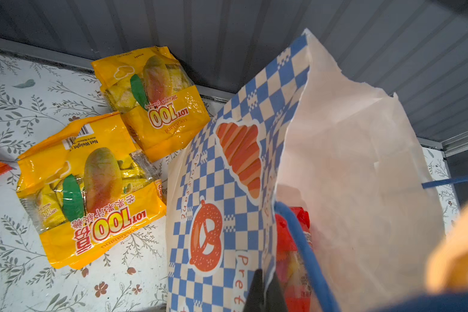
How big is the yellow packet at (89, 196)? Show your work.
Physical size ~ 16.1 cm
Edge pixels: (52, 136), (118, 242)
Size in the image = sqrt((118 - 52)**2 + (242 - 136)**2) = 125 px
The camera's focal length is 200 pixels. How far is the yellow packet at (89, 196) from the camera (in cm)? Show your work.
Depth = focal length * physical size / size in the image = 200 * 16.1 / 125 = 25.8 cm
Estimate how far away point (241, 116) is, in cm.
15.4
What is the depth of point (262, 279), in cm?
8.4
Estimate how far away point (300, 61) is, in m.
0.118
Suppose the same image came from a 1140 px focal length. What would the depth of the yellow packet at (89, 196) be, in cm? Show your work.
Depth = focal length * physical size / size in the image = 1140 * 16.1 / 125 = 146.8 cm
